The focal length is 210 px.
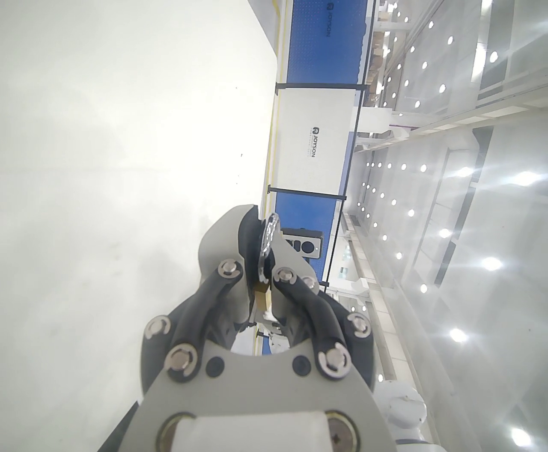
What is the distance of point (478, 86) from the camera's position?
335.9 cm

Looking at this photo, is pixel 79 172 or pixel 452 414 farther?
pixel 452 414

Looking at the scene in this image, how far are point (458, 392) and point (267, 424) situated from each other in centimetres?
615.0

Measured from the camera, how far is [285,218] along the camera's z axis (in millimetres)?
3253

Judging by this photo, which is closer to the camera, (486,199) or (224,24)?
(224,24)

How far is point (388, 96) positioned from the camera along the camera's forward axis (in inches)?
229.81

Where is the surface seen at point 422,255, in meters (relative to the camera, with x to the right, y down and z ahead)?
(3.898, 0.749, 4.956)

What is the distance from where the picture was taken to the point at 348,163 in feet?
8.80

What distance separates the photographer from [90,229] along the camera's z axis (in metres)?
0.17

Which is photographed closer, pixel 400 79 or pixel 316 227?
pixel 316 227

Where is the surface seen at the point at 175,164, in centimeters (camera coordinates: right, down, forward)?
(-11.4, -7.7, 25.6)

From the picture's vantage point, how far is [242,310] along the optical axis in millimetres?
95

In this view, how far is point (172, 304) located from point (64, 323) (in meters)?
0.15

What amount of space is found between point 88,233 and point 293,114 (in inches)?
117.15

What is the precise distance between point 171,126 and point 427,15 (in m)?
7.59

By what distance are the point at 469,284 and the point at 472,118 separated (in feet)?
10.57

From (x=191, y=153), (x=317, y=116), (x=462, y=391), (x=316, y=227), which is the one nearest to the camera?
(x=191, y=153)

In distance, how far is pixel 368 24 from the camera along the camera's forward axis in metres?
2.12

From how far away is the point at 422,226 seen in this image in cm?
500.3

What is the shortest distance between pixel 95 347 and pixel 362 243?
746.5 centimetres

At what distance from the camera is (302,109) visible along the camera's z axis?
103.76 inches

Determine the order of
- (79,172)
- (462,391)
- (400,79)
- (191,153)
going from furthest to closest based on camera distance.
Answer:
(400,79) > (462,391) > (191,153) > (79,172)

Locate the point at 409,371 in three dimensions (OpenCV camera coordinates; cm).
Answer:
(342.3, 348.3, 459.9)
